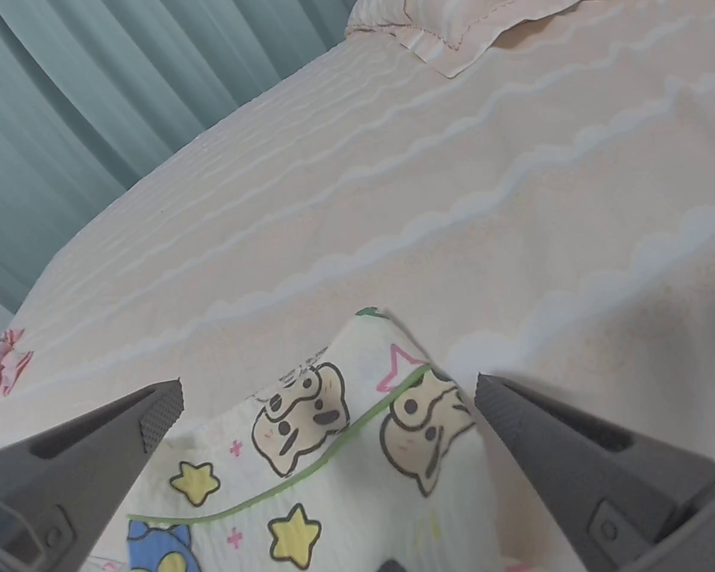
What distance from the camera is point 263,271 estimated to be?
0.664 feet

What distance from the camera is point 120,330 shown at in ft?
0.83

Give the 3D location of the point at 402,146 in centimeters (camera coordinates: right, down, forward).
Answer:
(3.6, -10.3, 21.7)

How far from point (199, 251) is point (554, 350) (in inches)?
11.13

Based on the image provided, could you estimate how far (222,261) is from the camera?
237 millimetres

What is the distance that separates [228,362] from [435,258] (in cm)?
12.4

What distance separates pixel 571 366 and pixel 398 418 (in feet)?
0.20

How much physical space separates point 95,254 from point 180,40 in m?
0.87

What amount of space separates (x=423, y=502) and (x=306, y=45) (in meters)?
1.30

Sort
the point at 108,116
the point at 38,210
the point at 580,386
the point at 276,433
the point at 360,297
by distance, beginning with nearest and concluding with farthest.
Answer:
the point at 580,386
the point at 276,433
the point at 360,297
the point at 108,116
the point at 38,210

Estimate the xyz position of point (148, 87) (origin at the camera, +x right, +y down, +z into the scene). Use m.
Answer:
(-0.806, -0.749, 0.871)

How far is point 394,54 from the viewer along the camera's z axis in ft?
1.23

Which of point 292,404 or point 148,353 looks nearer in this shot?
point 292,404

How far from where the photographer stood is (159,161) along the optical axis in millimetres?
1088

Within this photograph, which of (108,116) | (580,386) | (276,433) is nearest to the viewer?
(580,386)

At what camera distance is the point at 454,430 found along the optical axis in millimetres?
98

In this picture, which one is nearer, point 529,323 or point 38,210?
point 529,323

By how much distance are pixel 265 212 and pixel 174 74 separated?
113.3 cm

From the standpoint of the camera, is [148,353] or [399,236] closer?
[399,236]

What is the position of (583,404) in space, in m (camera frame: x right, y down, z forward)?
(0.071, 0.039, 0.086)

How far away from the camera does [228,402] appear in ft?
0.48

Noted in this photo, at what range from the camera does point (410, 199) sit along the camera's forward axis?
17.9 centimetres

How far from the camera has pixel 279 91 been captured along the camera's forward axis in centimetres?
62.6
